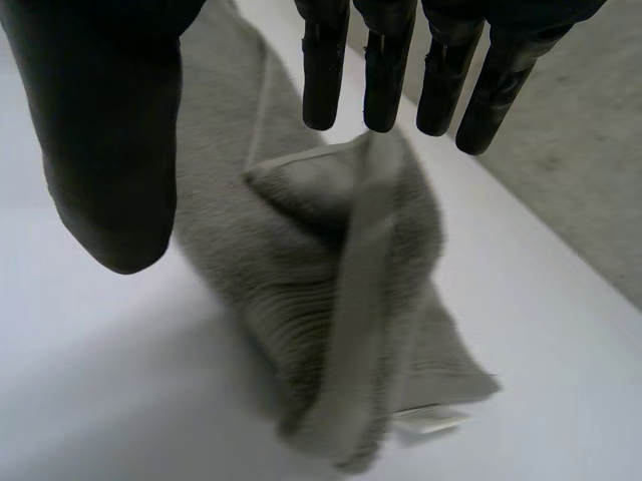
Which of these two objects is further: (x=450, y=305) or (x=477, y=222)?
(x=477, y=222)

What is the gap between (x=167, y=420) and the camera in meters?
0.170

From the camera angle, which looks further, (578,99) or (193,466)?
(578,99)

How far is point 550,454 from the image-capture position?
0.259 metres

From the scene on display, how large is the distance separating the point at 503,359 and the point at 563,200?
420 mm

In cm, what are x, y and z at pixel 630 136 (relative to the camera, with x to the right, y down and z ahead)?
(43.3, -13.9, 54.2)

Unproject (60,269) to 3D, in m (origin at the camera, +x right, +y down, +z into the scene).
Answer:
(-0.126, 0.016, 0.192)

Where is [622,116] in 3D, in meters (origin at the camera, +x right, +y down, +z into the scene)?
(0.424, -0.168, 0.544)

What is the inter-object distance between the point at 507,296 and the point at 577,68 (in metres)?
0.409

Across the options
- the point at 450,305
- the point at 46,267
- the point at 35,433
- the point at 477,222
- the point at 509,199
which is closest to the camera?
the point at 35,433

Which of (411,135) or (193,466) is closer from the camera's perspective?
(193,466)

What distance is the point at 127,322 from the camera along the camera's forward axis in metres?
0.190

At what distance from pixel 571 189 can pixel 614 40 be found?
0.681 feet

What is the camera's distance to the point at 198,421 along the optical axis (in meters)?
0.175

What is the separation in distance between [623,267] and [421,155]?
1.113ft

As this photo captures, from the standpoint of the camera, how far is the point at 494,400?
10.48 inches

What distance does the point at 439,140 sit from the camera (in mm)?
652

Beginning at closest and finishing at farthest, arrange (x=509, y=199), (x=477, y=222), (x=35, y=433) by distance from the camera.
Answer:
1. (x=35, y=433)
2. (x=477, y=222)
3. (x=509, y=199)

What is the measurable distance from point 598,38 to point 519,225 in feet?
0.930

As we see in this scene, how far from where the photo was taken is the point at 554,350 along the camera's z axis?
1.144ft

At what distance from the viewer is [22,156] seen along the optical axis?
0.229 m

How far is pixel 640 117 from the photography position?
532 millimetres

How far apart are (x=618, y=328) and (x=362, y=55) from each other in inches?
25.01
